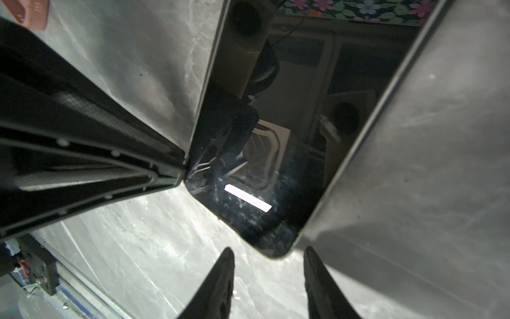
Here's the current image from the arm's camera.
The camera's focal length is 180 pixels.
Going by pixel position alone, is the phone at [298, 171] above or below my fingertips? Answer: above
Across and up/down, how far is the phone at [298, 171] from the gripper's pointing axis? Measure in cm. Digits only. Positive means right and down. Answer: 1.8, -3.9
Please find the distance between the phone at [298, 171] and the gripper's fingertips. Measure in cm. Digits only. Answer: 4.6
